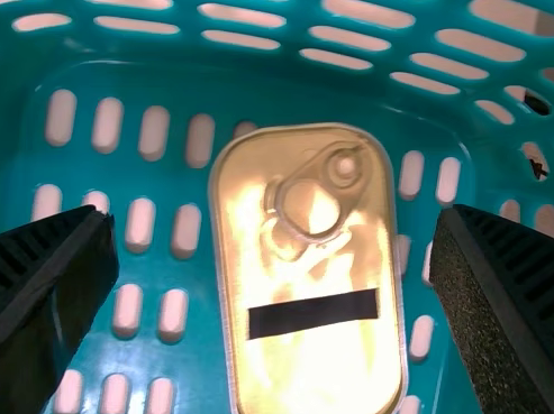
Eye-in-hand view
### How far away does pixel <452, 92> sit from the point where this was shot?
15.6cm.

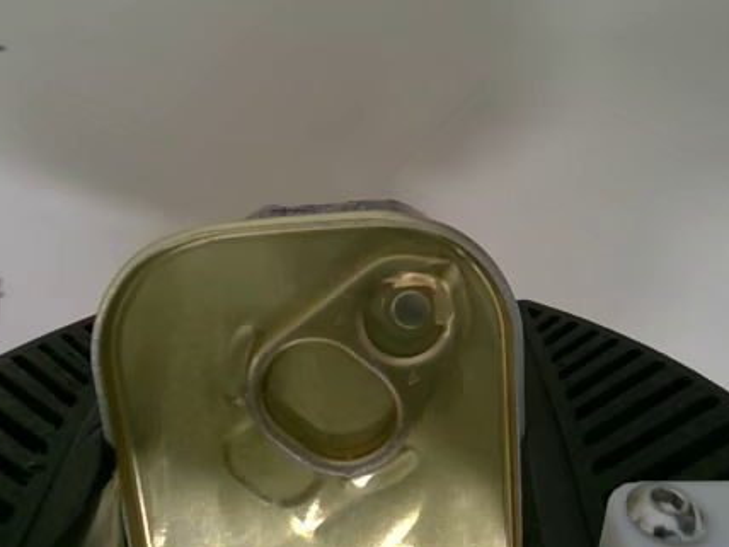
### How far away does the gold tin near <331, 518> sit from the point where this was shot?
9.7cm.

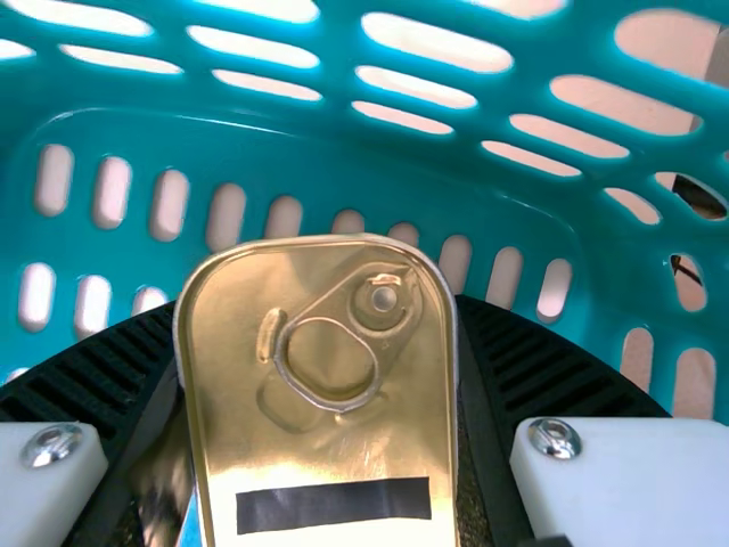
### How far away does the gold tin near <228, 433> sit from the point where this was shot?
9.7cm.

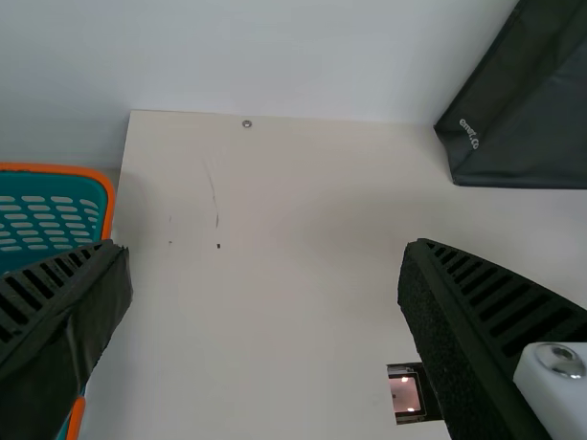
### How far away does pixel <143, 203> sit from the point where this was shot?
47.2cm.

